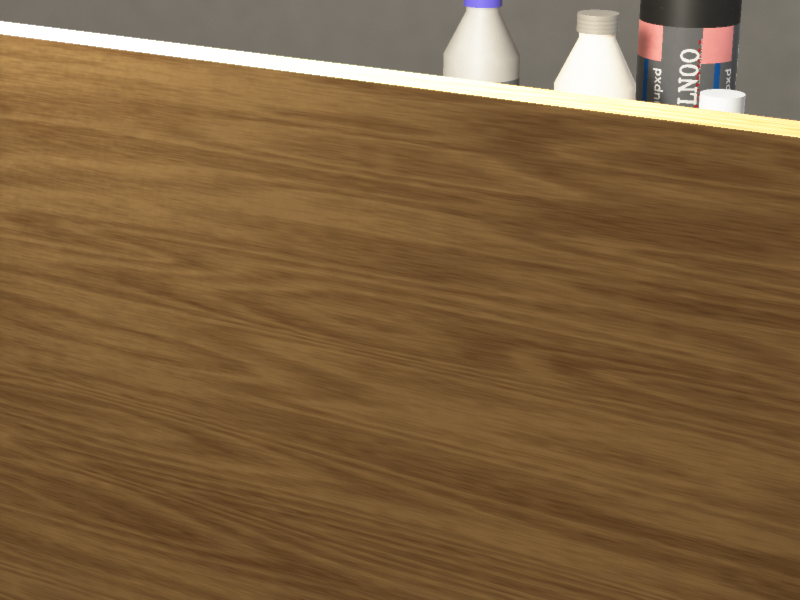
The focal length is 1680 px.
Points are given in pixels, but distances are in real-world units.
Measured point to point, the point at (344,491) and the point at (709,48) are 75.9 cm apart.
distance from the point at (590,491) to the point at (711,351) is roughly 6.5 cm
The distance from the camera to the point at (711,351) is 49.5 cm.
The scene depth at the point at (344,491) is 58.2 cm.
Along the viewing axis, the point at (487,56) lies beyond the point at (590,491) by 75.9 cm.
In the comparison between the point at (709,48) and the point at (330,50), the closer to the camera is the point at (709,48).
The scene depth at the point at (644,355) is 50.7 cm.
Going straight from the point at (644,355) to the point at (487,56) covers 80.9 cm.
